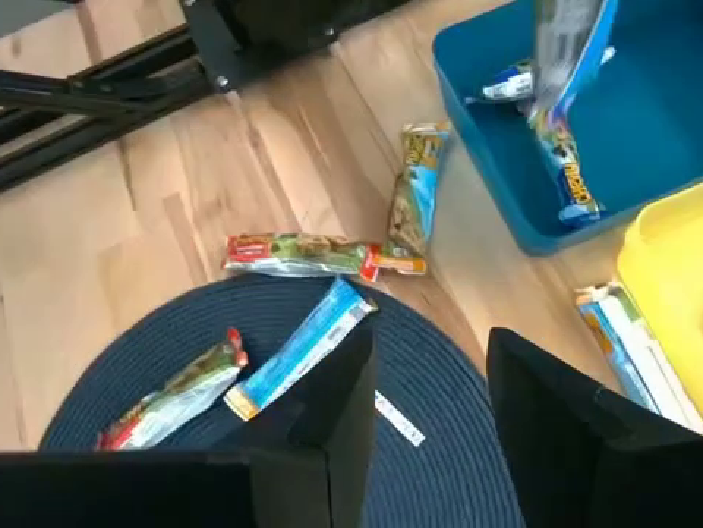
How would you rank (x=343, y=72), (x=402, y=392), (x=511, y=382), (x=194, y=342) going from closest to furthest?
1. (x=511, y=382)
2. (x=402, y=392)
3. (x=194, y=342)
4. (x=343, y=72)

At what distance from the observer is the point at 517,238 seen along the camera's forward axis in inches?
13.55

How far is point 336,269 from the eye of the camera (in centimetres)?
36.0

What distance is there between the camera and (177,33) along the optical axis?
45.8 centimetres

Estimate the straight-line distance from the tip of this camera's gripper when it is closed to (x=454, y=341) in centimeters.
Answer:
24.7

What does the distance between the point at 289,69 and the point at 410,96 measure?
0.12 metres

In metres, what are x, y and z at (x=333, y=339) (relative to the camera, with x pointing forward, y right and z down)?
(0.346, -0.013, 0.054)

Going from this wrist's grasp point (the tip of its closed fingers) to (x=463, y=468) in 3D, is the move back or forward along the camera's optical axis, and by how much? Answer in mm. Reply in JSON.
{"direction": "forward", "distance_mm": 209}

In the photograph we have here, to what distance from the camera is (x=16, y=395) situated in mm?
398

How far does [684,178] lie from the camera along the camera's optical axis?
0.34 meters

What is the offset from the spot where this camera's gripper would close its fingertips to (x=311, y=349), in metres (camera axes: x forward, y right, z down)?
(0.237, -0.047, 0.043)

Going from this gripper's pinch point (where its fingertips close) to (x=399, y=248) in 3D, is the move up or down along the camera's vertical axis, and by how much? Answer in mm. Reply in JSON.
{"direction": "up", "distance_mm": 30}

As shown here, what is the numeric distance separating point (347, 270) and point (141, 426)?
0.595ft

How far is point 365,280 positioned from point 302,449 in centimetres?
31.5

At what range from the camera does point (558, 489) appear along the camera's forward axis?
6.8cm

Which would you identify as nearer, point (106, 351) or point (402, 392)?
point (402, 392)

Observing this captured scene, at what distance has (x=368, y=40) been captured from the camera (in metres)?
0.44

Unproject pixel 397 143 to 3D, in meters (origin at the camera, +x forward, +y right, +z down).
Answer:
(0.403, 0.040, -0.103)

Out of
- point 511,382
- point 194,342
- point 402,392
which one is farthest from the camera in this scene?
point 194,342

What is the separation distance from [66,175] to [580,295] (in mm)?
459

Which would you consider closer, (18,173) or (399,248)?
(399,248)

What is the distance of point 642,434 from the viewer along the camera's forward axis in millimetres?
57

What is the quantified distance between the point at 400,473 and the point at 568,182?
0.789 ft

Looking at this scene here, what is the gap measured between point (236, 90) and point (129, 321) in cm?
22.8

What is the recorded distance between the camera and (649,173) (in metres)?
0.35

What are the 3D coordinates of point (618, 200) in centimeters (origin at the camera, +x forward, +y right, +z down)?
(35.1, 20.6, -4.9)
